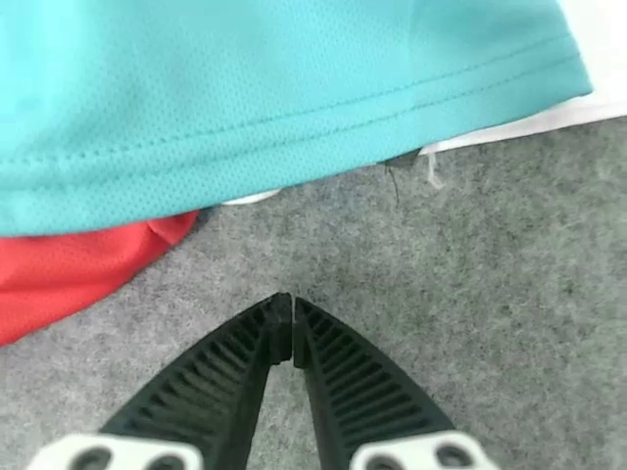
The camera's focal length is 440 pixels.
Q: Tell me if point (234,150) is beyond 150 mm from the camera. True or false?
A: false
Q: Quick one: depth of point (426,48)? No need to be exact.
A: 115 mm
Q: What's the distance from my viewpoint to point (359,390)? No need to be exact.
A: 93 mm
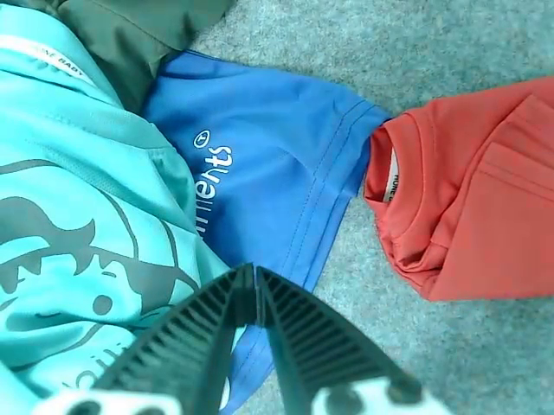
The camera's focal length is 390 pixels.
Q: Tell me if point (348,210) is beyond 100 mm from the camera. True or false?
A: true
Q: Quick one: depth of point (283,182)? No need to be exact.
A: 237 mm
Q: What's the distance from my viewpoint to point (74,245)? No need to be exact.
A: 199 mm
